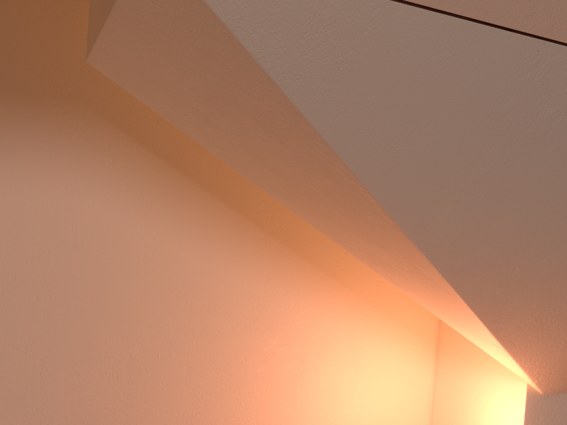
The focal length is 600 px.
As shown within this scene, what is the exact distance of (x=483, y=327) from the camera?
1.90m

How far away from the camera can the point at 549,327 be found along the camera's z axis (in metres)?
1.99

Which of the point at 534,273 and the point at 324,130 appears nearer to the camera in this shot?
the point at 324,130

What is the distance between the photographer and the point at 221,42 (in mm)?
1084

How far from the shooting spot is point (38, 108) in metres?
2.09

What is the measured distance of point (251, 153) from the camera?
1556mm

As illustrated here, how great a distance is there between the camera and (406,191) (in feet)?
4.53

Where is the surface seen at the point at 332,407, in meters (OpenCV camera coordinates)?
(0.22, 0.85, 2.59)

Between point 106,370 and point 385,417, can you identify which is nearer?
point 106,370

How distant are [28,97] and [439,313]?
1589mm

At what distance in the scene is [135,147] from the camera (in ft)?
7.28

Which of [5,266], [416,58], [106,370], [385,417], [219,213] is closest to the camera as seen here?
[416,58]

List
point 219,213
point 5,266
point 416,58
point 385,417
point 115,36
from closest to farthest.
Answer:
1. point 416,58
2. point 115,36
3. point 5,266
4. point 219,213
5. point 385,417

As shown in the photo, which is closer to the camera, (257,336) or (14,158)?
(14,158)

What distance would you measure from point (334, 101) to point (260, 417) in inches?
65.9

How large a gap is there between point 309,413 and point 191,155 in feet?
3.94

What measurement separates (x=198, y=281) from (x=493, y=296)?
3.60ft

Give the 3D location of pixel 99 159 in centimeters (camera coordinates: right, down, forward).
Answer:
(-66, -19, 216)

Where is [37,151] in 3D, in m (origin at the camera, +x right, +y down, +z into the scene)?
(-0.85, -0.21, 2.08)

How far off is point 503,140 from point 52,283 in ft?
5.09

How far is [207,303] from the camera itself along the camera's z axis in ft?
7.65

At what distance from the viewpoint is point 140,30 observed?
48.6 inches

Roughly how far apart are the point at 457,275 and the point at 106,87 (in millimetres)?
1384
